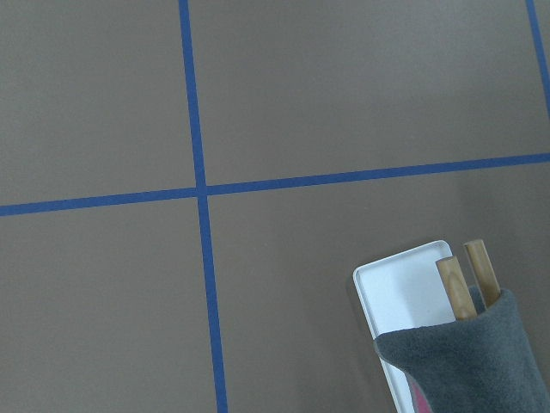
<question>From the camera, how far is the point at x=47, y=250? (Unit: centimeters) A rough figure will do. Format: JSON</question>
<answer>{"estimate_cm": 38}</answer>
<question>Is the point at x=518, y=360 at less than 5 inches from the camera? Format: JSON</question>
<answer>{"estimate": false}</answer>
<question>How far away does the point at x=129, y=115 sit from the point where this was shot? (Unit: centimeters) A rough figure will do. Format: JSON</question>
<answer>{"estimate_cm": 41}</answer>
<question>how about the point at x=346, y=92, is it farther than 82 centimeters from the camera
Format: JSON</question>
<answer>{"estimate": false}</answer>
